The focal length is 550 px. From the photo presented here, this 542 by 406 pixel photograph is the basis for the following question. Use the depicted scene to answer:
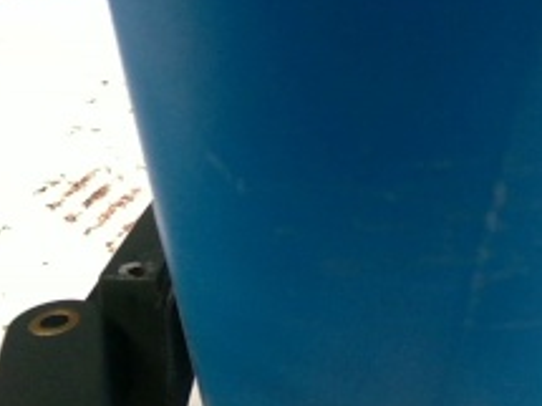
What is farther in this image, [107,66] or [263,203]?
[107,66]

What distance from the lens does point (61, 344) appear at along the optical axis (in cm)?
6.9

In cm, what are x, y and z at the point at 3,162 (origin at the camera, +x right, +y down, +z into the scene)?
(-11.3, -1.7, 23.6)

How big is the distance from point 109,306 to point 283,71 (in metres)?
0.052

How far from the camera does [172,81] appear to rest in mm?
44

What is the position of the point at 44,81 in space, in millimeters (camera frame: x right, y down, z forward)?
(-117, -63, 285)

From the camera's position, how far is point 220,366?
0.213ft

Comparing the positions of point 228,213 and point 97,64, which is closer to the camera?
point 228,213

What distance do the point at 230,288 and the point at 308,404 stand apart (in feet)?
0.058

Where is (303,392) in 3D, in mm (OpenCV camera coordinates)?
(4, 21, 60)

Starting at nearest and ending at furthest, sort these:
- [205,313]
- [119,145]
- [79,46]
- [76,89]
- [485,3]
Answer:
[485,3] < [205,313] < [119,145] < [76,89] < [79,46]

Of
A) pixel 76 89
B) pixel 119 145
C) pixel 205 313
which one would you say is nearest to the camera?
pixel 205 313

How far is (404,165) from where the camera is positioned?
0.134ft

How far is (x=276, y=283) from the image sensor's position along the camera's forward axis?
0.052 metres

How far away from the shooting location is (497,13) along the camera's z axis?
3.3 cm

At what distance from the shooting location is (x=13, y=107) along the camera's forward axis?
0.267 m

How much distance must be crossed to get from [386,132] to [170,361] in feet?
0.175

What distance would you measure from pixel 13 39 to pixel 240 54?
12.96 inches

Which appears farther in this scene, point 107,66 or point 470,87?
point 107,66

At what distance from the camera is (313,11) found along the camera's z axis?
0.116 ft

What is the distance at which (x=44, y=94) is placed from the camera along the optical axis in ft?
0.903

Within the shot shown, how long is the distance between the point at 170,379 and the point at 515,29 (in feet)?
0.215

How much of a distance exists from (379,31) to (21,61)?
0.308 metres
